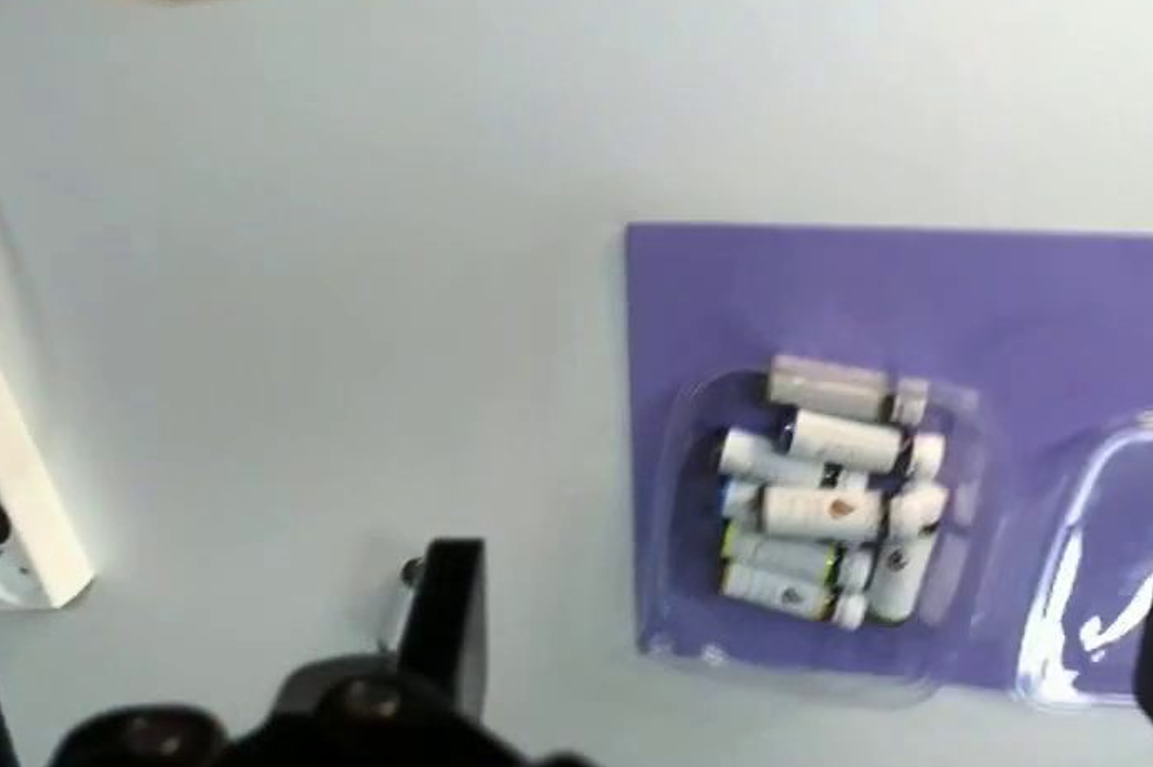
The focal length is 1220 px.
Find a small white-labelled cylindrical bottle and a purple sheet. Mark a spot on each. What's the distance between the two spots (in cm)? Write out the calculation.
Small white-labelled cylindrical bottle: pixel (825, 437), depth ~ 59.7 cm
Purple sheet: pixel (1092, 329), depth ~ 56.8 cm
Difference in the image plane ~ 12.8 cm
Depth difference = 59.7 - 56.8 = 2.9 cm
Total distance = sqrt(difference in the image plane**2 + depth difference**2) = sqrt(12.8**2 + 2.9**2) = 13.1 cm
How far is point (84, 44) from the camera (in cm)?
62.2
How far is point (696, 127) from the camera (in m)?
0.57
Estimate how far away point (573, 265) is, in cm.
61.5
